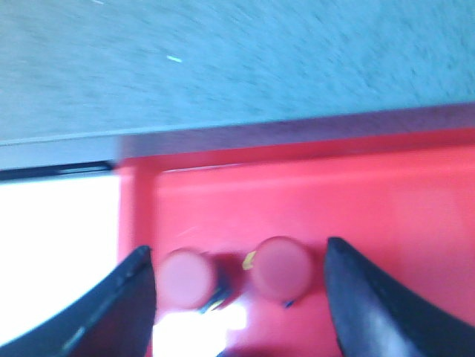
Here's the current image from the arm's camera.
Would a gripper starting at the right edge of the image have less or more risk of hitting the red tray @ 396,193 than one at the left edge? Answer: more
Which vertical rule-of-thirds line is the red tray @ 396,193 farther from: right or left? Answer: left
